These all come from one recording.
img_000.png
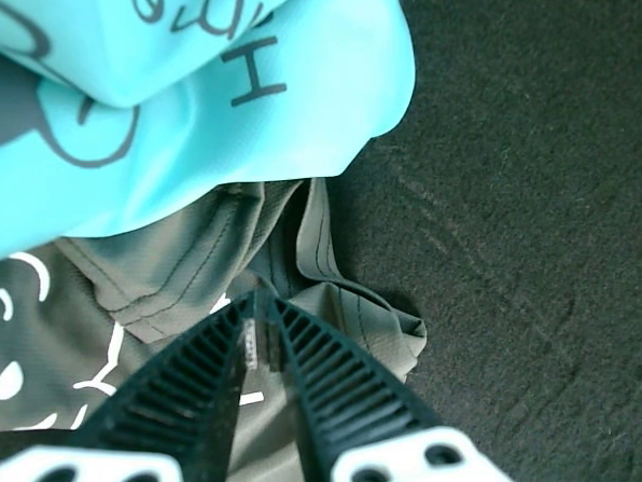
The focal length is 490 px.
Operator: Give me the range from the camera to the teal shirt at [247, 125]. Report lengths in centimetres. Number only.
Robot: 12.7
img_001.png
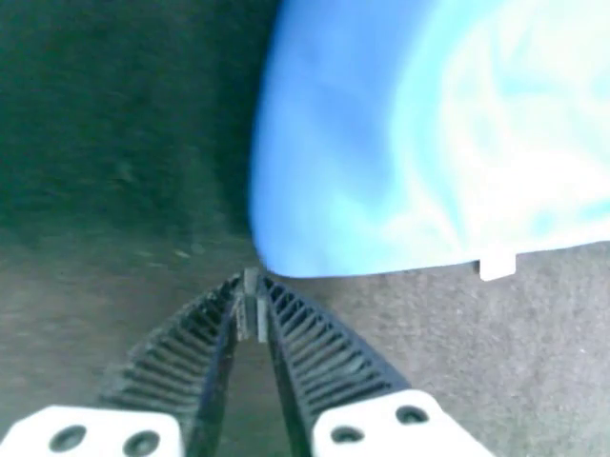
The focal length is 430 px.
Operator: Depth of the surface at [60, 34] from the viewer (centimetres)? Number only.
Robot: 13.4
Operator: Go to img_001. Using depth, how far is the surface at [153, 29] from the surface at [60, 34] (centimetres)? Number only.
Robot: 2.9
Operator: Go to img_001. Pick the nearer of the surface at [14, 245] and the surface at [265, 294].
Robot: surface at [265, 294]
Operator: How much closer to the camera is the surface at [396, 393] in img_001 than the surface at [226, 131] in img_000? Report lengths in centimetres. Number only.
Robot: 4.4
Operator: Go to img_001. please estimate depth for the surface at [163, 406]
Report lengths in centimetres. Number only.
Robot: 8.1
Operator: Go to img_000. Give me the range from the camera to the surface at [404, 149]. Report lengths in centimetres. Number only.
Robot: 21.9
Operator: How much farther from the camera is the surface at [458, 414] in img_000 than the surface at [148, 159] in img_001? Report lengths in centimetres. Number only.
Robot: 13.9
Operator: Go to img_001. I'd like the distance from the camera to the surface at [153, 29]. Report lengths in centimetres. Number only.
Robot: 13.7
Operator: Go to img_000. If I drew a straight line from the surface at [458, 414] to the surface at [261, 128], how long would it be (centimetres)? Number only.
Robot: 22.1
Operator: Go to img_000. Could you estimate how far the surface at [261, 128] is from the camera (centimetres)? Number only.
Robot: 12.7
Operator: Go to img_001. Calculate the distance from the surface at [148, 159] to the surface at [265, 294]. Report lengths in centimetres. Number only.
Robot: 6.1
